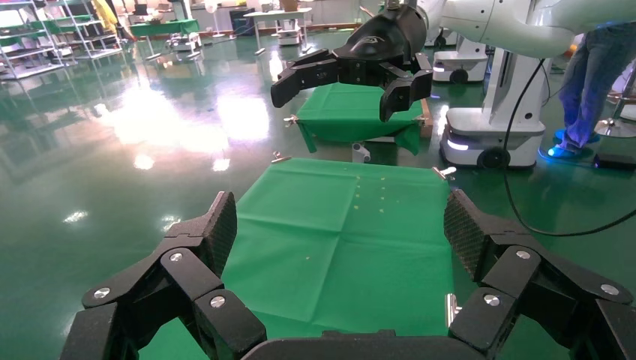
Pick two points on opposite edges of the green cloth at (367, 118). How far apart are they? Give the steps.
Actual size ≈ 51.7 cm
Opposite edges: (298, 117), (414, 119)
Size in pixels = √((414 − 298)² + (119 − 117)²) = 116 px
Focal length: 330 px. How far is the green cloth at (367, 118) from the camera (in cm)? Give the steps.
Distance = focal length × actual size ÷ size in pixels = 330 × 51.7 ÷ 116 = 147.1 cm
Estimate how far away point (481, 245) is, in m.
0.12
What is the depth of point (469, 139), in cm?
201.9
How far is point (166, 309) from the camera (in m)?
0.10
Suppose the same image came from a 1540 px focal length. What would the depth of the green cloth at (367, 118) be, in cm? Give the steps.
Distance = focal length × actual size ÷ size in pixels = 1540 × 51.7 ÷ 116 = 686.4 cm
